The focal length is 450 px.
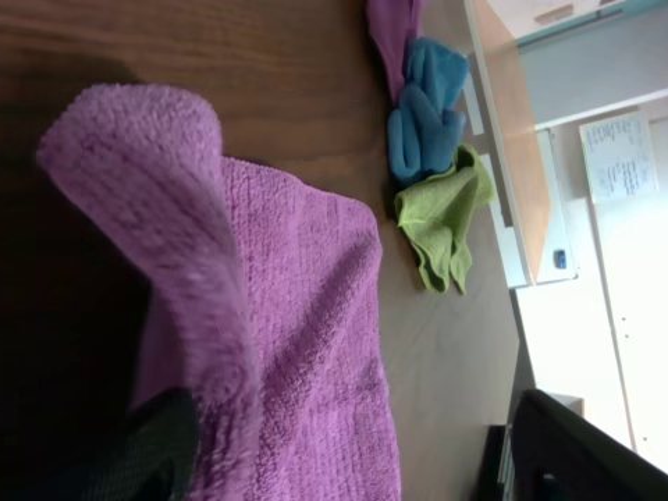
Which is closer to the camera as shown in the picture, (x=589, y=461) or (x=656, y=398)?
(x=589, y=461)

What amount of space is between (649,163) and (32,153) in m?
3.831

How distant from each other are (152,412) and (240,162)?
17.0 cm

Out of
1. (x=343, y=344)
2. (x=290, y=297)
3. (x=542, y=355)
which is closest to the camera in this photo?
(x=290, y=297)

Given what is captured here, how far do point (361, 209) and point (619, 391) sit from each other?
382.7 centimetres

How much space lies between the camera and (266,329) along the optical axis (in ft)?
0.743

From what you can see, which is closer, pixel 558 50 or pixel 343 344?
pixel 343 344

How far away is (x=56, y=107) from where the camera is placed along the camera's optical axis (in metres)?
0.160

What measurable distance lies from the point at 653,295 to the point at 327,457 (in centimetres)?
372.3

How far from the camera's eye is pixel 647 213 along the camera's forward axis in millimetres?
3142

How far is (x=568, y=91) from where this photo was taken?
3.254 meters

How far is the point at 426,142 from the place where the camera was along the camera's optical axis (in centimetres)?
45.0

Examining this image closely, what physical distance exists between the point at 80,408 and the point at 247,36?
0.213 metres

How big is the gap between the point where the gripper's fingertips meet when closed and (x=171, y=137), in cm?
9.3

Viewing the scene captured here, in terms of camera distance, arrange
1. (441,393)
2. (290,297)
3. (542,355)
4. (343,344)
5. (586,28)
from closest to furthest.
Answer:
(290,297)
(343,344)
(441,393)
(586,28)
(542,355)

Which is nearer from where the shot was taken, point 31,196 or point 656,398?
point 31,196

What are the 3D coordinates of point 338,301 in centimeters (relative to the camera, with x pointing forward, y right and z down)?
(27.7, 0.3, 3.1)

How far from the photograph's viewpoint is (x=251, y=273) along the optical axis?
225mm

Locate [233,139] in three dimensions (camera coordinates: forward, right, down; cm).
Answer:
(24.0, -5.3, -5.8)

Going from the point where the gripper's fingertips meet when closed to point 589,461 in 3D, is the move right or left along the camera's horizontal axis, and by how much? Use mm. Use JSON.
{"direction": "right", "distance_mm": 35}

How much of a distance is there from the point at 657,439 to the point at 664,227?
1575mm

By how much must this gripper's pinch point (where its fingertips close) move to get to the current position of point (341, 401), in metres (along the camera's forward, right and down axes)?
(0.180, 0.002, 0.058)

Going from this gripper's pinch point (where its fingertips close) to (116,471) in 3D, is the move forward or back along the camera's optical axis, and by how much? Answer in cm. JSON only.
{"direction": "back", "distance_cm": 2.7}

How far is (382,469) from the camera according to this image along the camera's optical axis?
28.7cm

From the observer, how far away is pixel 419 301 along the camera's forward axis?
44.9 centimetres

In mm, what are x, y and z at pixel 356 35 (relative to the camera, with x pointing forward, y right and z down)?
(419, 22, -200)

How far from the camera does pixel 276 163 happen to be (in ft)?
0.889
